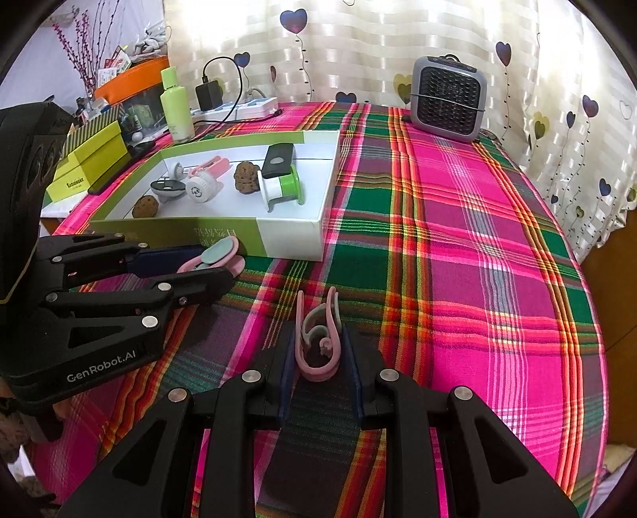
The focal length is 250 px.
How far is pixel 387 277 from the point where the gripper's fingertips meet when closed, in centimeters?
5.7

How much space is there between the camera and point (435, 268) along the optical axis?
0.500 ft

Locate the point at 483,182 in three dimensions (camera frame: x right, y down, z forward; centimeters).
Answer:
(19.6, -10.0, 22.6)

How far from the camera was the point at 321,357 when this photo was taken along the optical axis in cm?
11.8

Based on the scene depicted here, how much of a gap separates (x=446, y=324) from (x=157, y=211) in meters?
0.267

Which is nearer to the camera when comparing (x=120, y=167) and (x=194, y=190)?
(x=194, y=190)

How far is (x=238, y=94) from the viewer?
1.667 ft

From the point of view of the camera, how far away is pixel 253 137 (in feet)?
0.780

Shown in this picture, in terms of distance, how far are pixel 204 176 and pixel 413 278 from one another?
199 millimetres

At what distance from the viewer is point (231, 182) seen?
9.19 inches

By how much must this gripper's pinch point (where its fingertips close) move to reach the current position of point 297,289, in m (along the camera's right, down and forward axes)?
(-0.012, -0.023, 0.019)

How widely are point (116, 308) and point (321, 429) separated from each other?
0.108 meters

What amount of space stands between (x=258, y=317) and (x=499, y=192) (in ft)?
0.914

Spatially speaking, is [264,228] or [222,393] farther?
[264,228]

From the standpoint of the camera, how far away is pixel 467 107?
0.823 feet

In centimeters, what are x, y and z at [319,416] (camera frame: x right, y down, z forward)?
(0.1, 7.1, 10.2)

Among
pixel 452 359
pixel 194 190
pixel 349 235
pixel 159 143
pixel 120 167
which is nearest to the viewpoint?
pixel 452 359

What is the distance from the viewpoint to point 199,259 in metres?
0.145

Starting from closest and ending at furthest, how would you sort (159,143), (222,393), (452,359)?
(222,393)
(452,359)
(159,143)

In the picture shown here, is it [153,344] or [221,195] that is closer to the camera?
[153,344]

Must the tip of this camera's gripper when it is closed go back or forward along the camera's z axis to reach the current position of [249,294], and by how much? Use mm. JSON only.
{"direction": "forward", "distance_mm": 19}

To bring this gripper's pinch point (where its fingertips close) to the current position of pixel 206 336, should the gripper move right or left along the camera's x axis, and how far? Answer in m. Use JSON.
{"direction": "left", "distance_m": 0.067}

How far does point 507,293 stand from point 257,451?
18.3 centimetres

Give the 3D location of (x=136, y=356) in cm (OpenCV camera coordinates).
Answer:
(-6.7, 3.3, 6.9)

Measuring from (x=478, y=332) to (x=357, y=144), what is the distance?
25.5 centimetres

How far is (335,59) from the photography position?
1.263 feet

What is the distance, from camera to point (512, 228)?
0.176m
